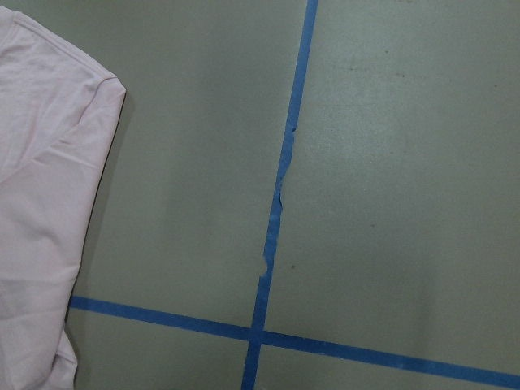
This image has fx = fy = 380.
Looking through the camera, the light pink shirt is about 14.1 inches away.
